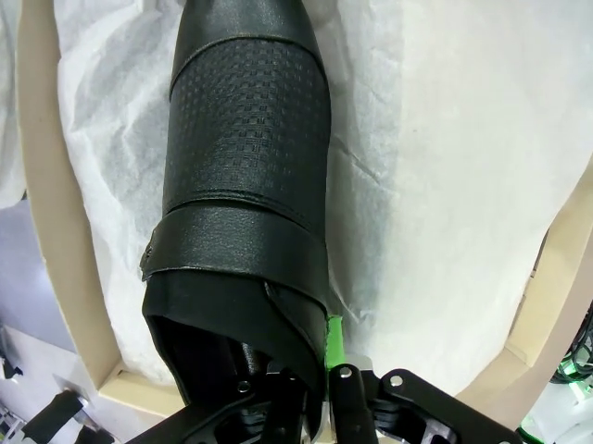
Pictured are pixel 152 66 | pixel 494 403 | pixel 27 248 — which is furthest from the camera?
pixel 27 248

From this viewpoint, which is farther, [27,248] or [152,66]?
[27,248]

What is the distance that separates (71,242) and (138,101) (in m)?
0.099

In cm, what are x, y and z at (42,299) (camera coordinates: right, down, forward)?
(-146.6, 39.7, 162.0)

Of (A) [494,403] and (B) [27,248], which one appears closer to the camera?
(A) [494,403]

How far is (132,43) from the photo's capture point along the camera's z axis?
13.5cm

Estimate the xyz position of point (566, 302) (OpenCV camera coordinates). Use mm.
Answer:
(263, 66, 235)

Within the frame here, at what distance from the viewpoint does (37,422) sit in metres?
1.640

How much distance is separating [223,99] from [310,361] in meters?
0.085

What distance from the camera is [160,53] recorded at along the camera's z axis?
140 mm

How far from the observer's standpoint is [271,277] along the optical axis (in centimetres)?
8.8

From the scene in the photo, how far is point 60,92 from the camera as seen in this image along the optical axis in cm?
14.6

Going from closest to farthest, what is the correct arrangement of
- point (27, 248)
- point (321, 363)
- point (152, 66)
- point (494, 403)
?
point (321, 363), point (152, 66), point (494, 403), point (27, 248)

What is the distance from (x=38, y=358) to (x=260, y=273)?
9.239 ft

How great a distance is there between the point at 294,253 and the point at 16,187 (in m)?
0.434

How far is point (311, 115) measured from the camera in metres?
0.110

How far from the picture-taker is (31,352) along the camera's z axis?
1937 millimetres

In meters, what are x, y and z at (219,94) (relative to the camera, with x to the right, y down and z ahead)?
(-0.022, -0.045, 0.102)

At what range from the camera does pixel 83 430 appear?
7.658ft

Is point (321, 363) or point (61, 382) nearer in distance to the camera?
point (321, 363)

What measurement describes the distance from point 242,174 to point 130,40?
0.106 metres

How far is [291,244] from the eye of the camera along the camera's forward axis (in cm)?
9.5

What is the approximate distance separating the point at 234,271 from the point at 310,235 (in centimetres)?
3.0
